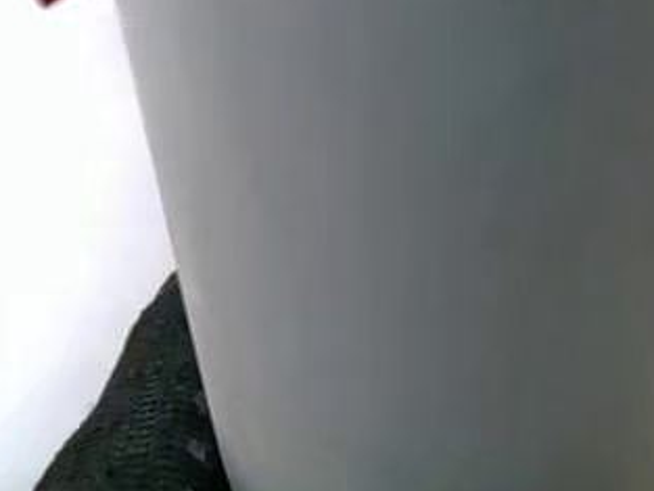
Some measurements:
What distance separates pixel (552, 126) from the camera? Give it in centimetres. about 4.7 cm
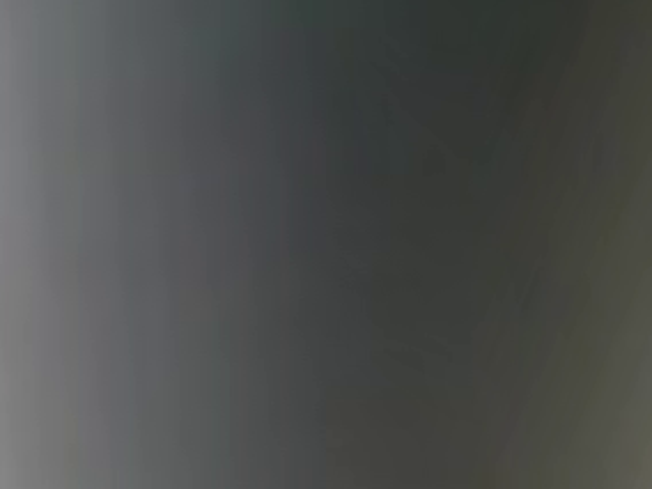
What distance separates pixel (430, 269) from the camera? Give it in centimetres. about 5.1 cm
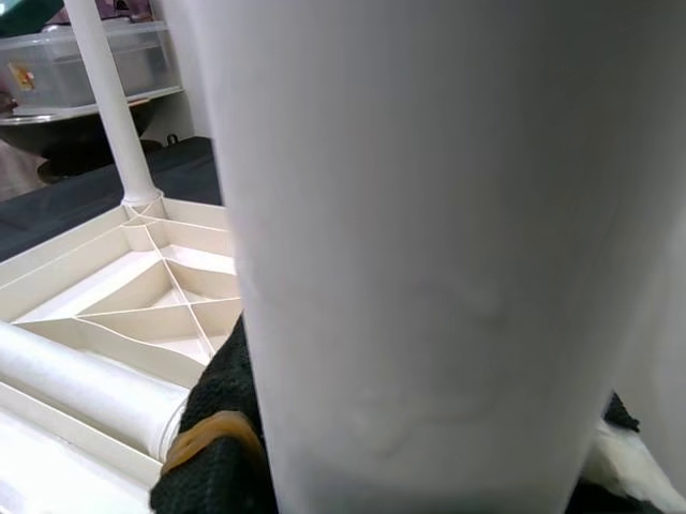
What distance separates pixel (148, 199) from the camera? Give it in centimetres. about 53.8 cm
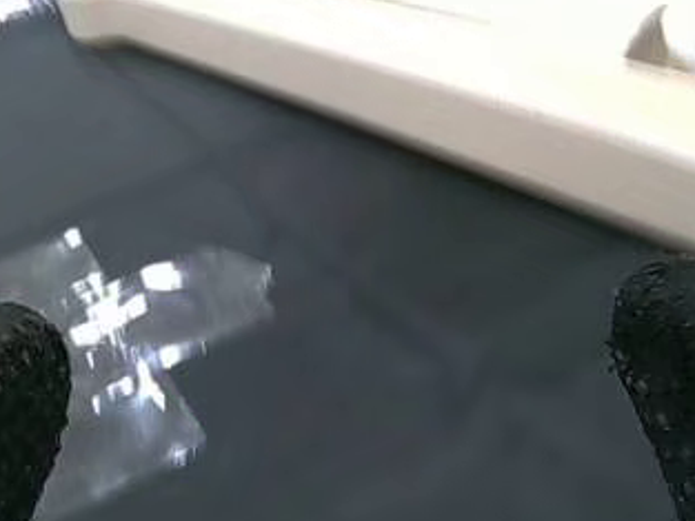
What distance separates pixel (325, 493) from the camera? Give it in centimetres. about 23.7 cm
